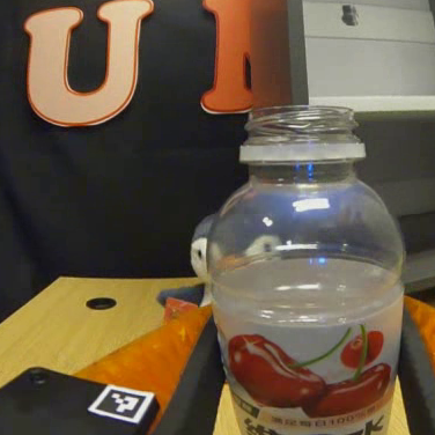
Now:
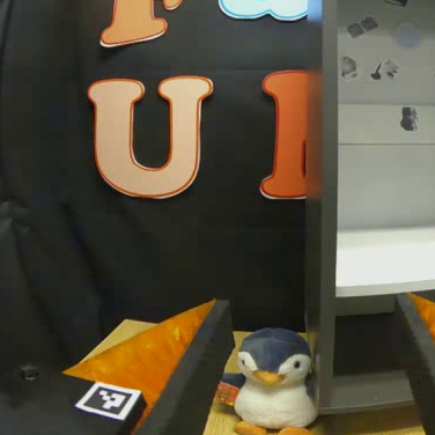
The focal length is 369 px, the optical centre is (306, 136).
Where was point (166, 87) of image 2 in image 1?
[105, 10]
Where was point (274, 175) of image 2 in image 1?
[216, 88]
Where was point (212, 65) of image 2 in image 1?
out of view
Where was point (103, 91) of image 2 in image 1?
[40, 22]
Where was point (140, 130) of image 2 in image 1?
[76, 56]
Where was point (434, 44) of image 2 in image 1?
out of view
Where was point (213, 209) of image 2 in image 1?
[151, 133]
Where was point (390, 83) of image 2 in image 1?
out of view
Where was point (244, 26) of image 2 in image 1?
out of view
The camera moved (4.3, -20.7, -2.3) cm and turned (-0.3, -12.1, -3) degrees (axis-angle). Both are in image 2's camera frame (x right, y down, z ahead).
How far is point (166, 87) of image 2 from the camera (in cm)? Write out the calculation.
In image 1: (105, 10)
Lens distortion: too large to triangulate
Estimated depth ≈ 77.7 cm
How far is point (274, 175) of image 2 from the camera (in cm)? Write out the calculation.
In image 1: (216, 88)
Lens distortion: too large to triangulate
Estimated depth ≈ 76.3 cm
